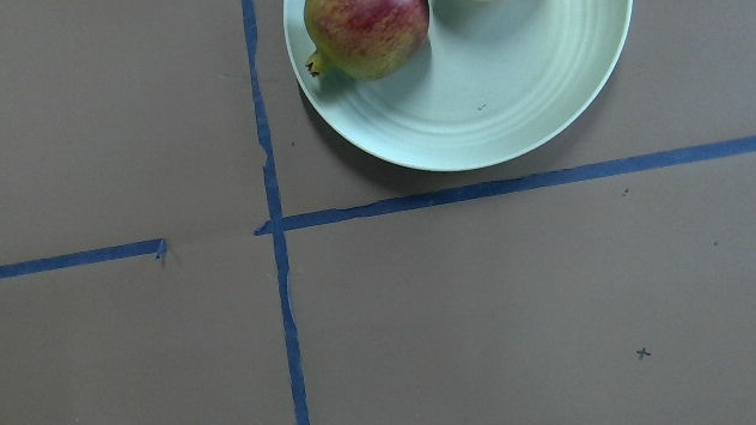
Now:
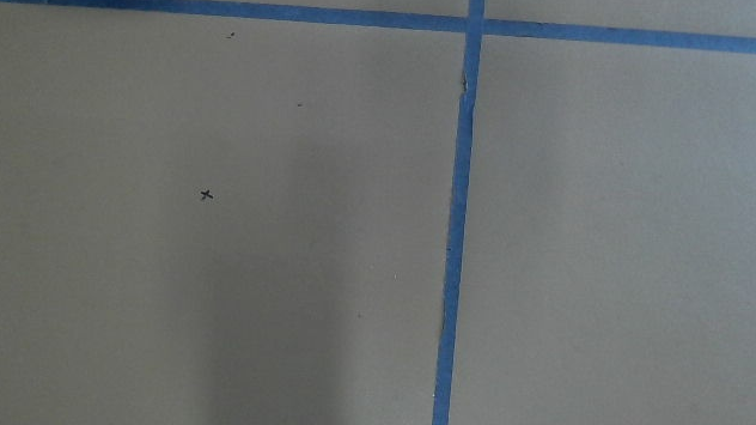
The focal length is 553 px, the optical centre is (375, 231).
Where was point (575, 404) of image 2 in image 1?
out of view
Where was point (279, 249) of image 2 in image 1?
[734, 392]
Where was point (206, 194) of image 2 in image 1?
[642, 352]
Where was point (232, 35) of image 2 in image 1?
[626, 191]
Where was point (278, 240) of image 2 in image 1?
[730, 382]
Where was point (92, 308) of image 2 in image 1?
out of view
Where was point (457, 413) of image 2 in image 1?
out of view
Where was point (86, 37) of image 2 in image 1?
[480, 228]
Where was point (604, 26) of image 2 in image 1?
out of view
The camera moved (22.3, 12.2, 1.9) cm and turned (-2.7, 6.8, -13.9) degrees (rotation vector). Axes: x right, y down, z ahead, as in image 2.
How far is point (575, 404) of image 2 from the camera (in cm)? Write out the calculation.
In image 1: out of view, so can't triangulate
Depth ≈ 35.7 cm
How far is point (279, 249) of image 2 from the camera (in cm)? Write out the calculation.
In image 1: (734, 392)
Lens distortion: small
With the camera's turn undone = (734, 392) rotated by (2.7, -6.8, 13.9) degrees = (602, 423)
Parallax in x = 602 − 279 = 323 px
Pixels from centre = 602 − 375 = 227 px
Depth = (focal length × move right − pixels from centre × move ahead) / parallax = (553 × 22.3 − 227 × 1.9) / 323 = (12331.9 − 431.3) / 323 = 11900.6 / 323 = 36.8 cm
